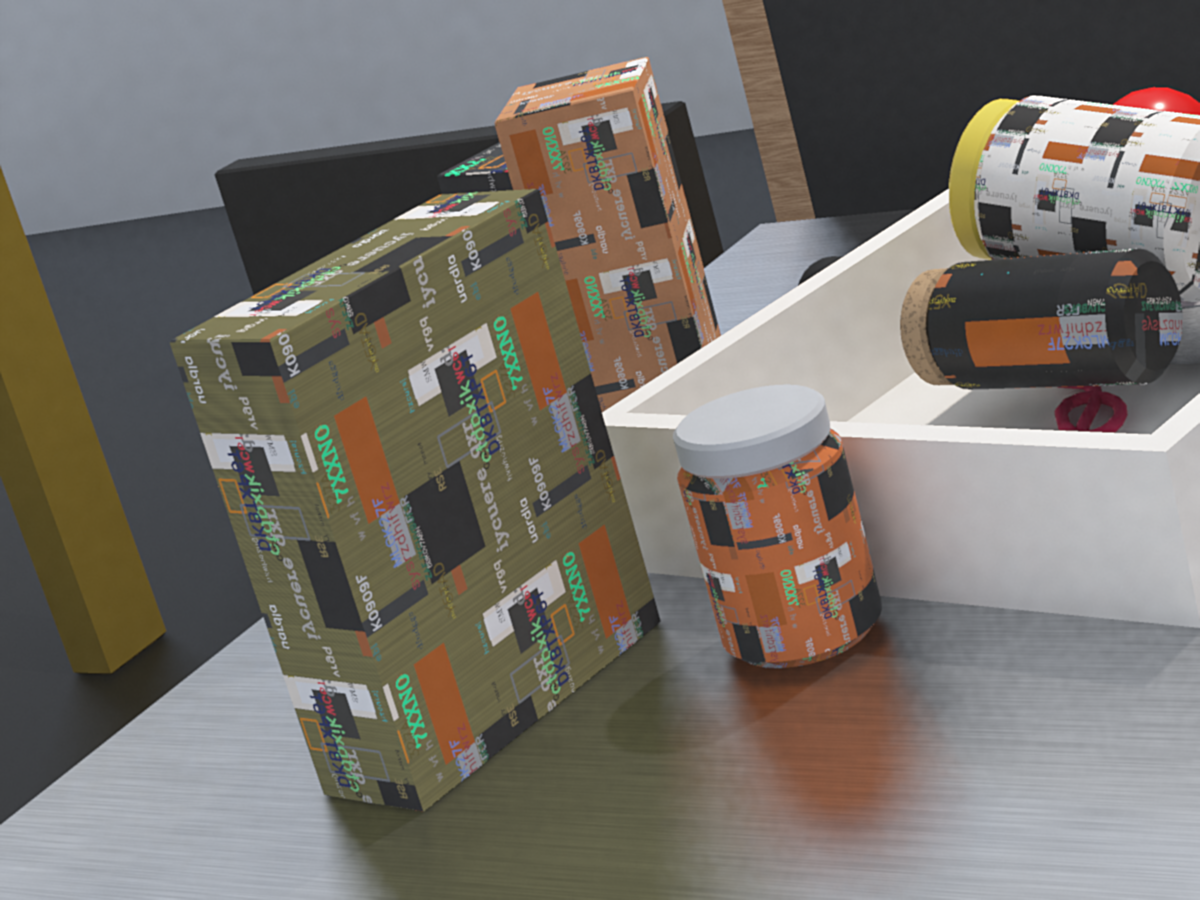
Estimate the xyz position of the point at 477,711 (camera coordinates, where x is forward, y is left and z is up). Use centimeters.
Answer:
(100.4, 5.0, -10.6)

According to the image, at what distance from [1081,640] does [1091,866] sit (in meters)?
0.17

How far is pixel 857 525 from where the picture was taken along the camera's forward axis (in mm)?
1012

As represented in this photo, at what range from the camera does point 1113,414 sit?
1.16 meters

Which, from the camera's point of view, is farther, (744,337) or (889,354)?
(889,354)

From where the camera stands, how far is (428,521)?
3.216ft

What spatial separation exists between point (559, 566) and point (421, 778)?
0.11 metres

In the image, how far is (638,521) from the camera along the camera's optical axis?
113.9 centimetres

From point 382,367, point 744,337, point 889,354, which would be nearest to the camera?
point 382,367

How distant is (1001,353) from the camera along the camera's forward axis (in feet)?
3.74

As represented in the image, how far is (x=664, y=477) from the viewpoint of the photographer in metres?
1.11

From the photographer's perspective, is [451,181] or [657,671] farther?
[451,181]

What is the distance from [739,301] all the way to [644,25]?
3.26 metres

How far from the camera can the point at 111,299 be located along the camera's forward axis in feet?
15.62

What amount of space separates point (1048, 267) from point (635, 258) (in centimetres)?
20.6

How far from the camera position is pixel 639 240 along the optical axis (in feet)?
3.98

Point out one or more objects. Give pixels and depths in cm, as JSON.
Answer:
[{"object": "jar", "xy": [1079, 183], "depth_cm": 114.9}]

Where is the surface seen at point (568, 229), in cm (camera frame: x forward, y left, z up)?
(121.4, 1.5, 10.8)
